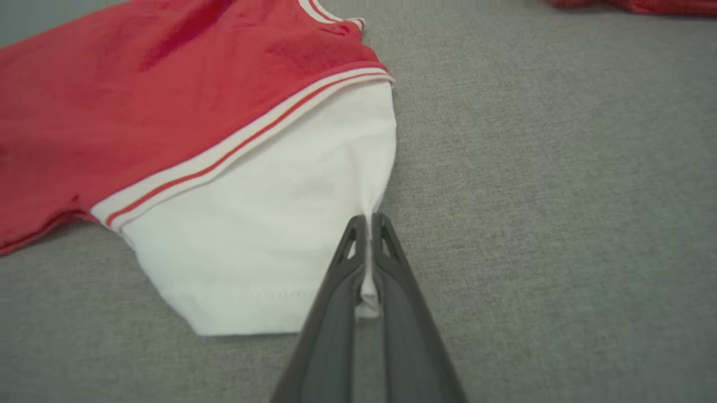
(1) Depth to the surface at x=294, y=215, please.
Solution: Around 12.3 cm.
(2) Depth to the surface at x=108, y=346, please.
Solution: Around 11.0 cm.
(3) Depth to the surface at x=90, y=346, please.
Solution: Around 11.1 cm.
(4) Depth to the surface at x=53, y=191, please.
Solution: Around 14.4 cm.
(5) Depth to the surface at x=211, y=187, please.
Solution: Around 13.4 cm.
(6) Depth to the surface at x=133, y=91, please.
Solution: Around 18.1 cm.
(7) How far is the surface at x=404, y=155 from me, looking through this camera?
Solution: Estimated at 13.3 cm.
